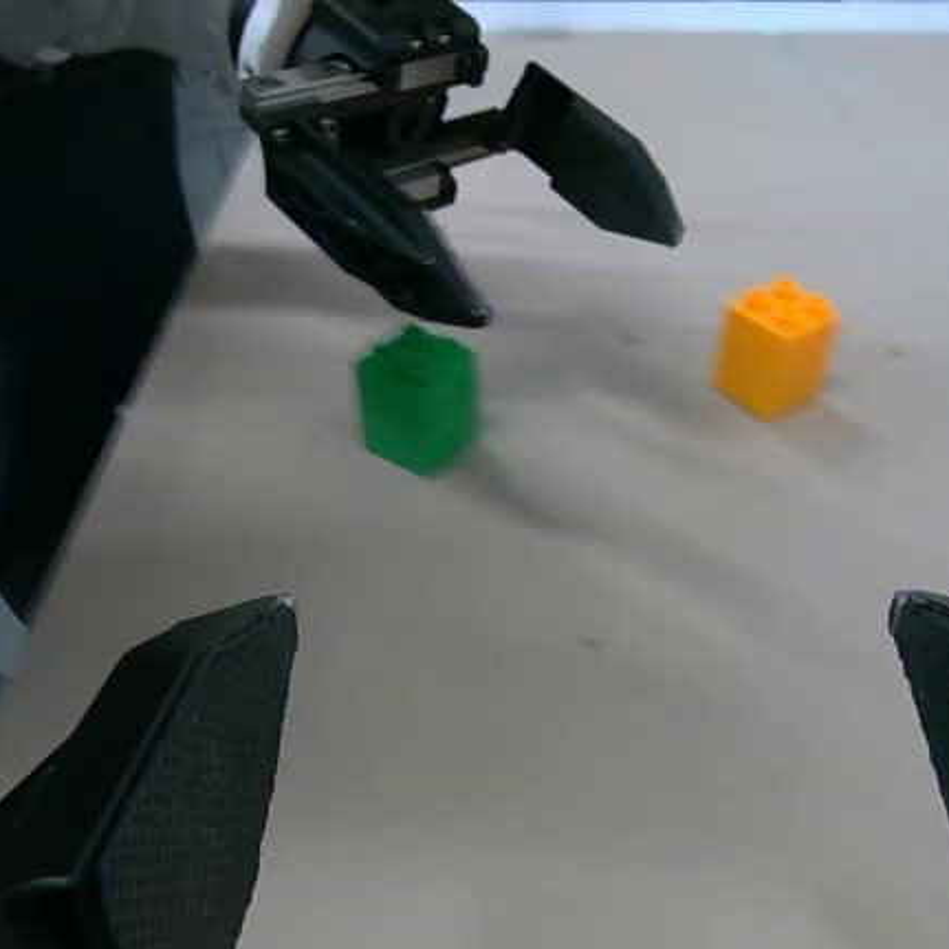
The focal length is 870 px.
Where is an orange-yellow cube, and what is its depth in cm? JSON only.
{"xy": [778, 344], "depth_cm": 30.6}
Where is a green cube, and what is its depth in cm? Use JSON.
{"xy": [417, 397], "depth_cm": 27.5}
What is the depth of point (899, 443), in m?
0.319
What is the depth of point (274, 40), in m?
0.263
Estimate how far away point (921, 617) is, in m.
0.094
